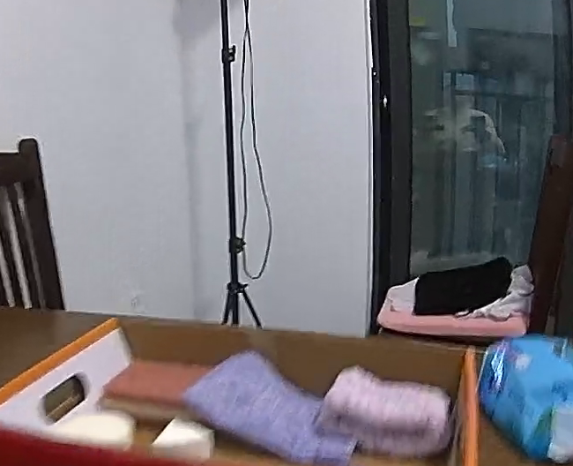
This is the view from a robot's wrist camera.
<question>Does the camera see the blue wipes pack at <554, 396> from a shorter distance than pixel <518, 208>? Answer yes or no.</question>
<answer>Yes</answer>
<question>Please determine whether pixel <485, 1> is closer to the camera than pixel <6, 273>. Answer yes or no.</question>
<answer>No</answer>
<question>What's the depth of pixel <182, 225> in this frame? Roughly is fine.</question>
<answer>Approx. 2.1 m</answer>
<question>Of pixel <10, 239> and pixel <100, 269>, which lies nearer to the camera?</question>
<answer>Pixel <10, 239></answer>
